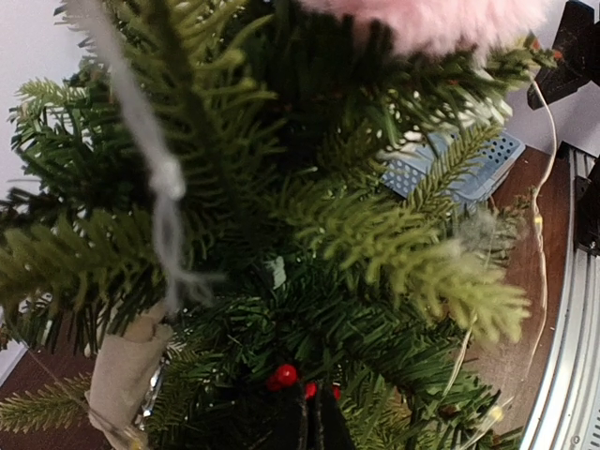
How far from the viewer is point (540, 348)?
31.4 centimetres

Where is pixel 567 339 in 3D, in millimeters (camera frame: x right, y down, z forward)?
(350, 141, 309)

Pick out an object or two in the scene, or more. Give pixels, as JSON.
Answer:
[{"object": "red berry sprig", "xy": [285, 375]}]

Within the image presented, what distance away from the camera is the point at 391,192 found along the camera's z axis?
516mm

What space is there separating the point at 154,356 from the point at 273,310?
71mm

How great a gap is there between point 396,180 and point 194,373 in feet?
1.432

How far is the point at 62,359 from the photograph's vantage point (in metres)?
0.386

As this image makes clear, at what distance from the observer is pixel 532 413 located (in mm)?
267

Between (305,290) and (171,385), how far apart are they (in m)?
0.080

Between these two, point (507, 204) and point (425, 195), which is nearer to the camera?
point (425, 195)

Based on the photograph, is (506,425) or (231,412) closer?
(231,412)

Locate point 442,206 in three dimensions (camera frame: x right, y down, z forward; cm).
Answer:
(6.6, -1.4, 14.5)

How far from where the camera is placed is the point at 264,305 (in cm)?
16.1

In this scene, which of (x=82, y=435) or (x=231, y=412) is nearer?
(x=231, y=412)

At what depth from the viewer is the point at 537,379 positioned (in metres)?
0.291

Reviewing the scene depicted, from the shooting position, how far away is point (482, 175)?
50.9cm

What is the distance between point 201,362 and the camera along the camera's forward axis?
0.452ft

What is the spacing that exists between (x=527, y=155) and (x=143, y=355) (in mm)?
723
